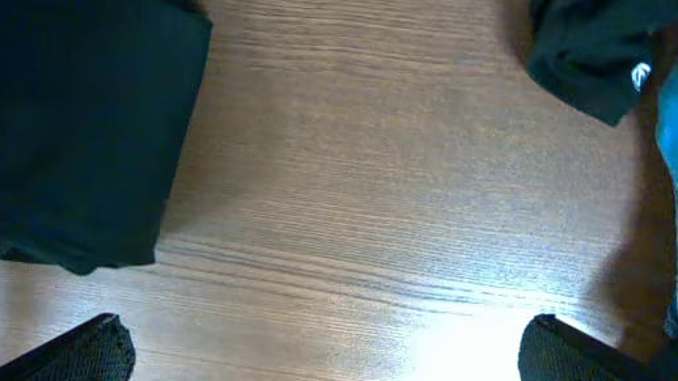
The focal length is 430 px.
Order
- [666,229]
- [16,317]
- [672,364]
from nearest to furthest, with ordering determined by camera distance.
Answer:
[672,364], [666,229], [16,317]

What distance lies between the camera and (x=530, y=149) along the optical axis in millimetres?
301

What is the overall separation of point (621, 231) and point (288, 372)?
271 millimetres

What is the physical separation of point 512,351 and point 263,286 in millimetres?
197

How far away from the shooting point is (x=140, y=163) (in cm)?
30.5

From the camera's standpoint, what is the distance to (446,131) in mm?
301

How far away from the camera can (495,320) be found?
0.33 metres

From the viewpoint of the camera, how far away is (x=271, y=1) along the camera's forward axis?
288 mm

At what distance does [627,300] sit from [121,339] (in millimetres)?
348

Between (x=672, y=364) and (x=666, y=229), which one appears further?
(x=666, y=229)

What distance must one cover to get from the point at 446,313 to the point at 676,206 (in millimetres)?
166

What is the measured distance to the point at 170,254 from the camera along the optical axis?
32.7 centimetres

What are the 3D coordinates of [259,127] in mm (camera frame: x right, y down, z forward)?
(-58, -45, 305)

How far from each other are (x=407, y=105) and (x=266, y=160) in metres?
0.11

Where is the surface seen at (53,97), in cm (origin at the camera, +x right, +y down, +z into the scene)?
(-20.8, -6.7, 29.8)

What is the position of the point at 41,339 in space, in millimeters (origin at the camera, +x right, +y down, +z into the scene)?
(-250, 125, 346)

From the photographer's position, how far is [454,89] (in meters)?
0.29

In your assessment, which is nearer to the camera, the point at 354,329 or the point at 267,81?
the point at 267,81

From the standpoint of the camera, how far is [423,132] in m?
0.30

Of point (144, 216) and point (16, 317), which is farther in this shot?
point (16, 317)

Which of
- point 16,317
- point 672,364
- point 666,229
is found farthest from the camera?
point 16,317

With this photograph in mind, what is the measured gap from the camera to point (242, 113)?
30.3 cm

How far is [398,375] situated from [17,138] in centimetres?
34.1
